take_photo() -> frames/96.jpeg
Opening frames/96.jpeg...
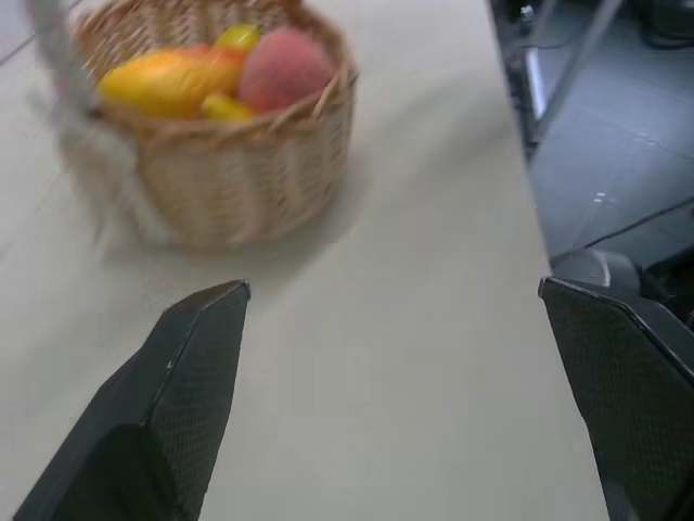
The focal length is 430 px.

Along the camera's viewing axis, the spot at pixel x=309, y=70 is 27.2 cm out.
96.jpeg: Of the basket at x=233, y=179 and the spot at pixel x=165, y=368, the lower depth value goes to the spot at pixel x=165, y=368.
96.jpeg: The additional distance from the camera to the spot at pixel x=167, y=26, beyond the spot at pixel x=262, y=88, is 5.0 cm.
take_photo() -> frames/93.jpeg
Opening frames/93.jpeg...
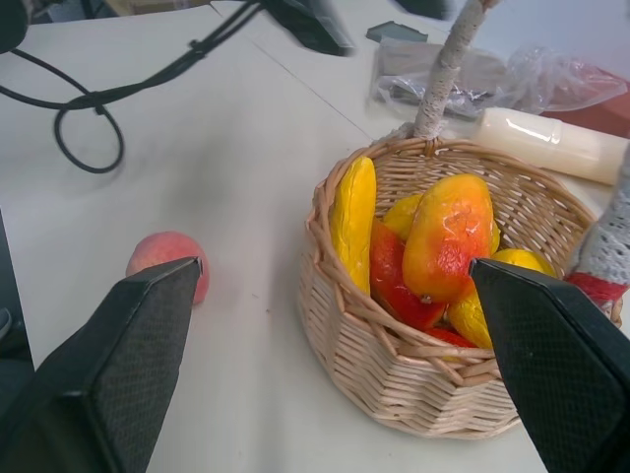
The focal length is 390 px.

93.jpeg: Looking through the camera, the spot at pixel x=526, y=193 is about 29.4 cm away.
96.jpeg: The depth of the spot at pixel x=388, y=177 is 35.5 cm.
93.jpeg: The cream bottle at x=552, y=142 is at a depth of 45.2 cm.
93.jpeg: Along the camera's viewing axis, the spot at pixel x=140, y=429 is 6.6 cm out.
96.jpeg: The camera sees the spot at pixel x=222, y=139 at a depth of 21.8 cm.
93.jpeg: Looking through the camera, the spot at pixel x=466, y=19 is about 21.9 cm away.
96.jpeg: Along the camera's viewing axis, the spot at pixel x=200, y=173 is 23.3 cm out.
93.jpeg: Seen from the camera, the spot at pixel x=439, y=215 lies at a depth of 25.0 cm.
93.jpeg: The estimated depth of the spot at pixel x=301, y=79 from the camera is 56.2 cm.
